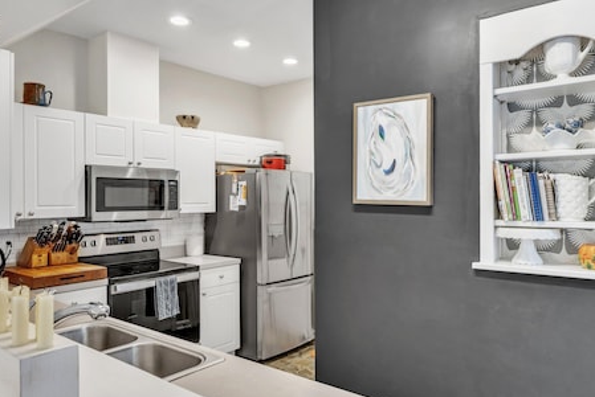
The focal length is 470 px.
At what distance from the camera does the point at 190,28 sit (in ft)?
11.6

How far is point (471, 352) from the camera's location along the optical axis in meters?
2.16

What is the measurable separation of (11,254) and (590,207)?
3.46 m

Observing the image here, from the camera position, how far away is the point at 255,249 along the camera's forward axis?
13.0 ft

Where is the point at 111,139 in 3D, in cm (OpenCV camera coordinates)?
(-135, -43, 348)

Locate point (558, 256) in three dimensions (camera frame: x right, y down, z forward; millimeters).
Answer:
(1144, 252, 2037)

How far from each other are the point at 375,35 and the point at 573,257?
145cm

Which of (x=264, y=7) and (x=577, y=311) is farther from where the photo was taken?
(x=264, y=7)

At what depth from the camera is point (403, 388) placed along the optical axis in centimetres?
239

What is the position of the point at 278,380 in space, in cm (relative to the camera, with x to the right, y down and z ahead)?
(-6, 59, 152)

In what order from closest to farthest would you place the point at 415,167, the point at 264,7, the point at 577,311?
the point at 577,311
the point at 415,167
the point at 264,7

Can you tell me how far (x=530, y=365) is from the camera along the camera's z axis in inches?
78.6

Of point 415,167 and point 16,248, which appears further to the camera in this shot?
point 16,248

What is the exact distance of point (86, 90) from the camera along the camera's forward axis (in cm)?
375

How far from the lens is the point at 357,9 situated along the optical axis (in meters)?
2.58

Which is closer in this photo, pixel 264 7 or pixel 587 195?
pixel 587 195

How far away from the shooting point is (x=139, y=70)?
12.4 ft

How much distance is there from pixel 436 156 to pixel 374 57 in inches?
25.6

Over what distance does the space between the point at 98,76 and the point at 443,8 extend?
2.64 meters

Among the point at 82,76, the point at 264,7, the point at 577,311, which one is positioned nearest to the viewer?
the point at 577,311

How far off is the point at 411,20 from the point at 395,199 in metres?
0.90

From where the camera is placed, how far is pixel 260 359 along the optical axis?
400 cm

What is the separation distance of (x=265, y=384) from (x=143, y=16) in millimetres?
2761
